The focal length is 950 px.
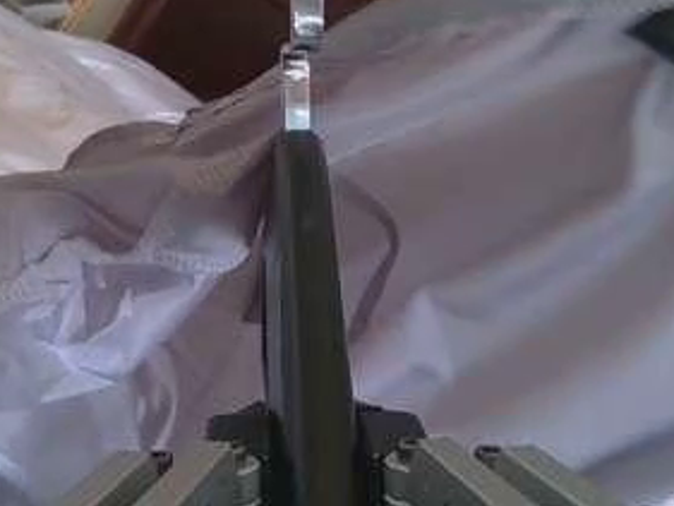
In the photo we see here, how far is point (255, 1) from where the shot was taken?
2220 millimetres

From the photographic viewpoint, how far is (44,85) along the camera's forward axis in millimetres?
1173

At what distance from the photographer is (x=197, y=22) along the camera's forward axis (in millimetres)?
2278

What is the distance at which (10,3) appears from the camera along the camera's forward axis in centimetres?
216.9
